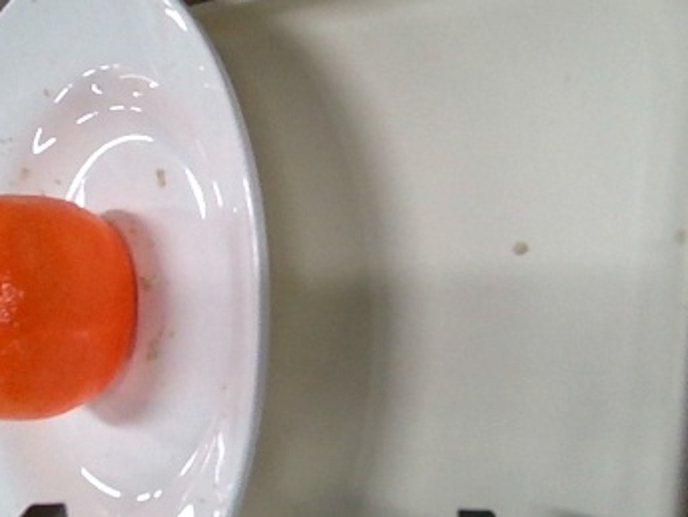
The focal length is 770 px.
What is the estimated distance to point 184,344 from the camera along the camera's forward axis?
0.23 meters

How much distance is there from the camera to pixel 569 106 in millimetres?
162

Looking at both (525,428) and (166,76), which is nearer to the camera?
(525,428)

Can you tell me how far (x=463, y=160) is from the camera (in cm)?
17.9

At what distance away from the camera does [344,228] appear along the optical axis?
0.20 meters

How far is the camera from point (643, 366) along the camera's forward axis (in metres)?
0.15

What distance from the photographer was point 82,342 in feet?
0.77

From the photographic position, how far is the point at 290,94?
0.22 meters

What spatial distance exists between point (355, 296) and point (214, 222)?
0.05 m

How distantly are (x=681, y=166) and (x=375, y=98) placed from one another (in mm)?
80

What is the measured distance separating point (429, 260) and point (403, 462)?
0.05 m

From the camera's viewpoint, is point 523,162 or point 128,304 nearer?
point 523,162

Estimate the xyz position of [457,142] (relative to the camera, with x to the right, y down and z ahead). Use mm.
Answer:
(26, -27, 181)

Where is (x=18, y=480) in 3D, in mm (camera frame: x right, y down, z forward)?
(-123, 84, 287)

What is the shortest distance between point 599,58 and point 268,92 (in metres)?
0.10

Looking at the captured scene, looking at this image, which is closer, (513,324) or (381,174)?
(513,324)

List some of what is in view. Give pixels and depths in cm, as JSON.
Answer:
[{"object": "cream tray", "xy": [513, 172], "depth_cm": 17.0}, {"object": "white plate", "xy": [104, 110], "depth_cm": 26.2}, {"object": "orange", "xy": [24, 306], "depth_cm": 22.3}]

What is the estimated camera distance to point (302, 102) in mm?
217
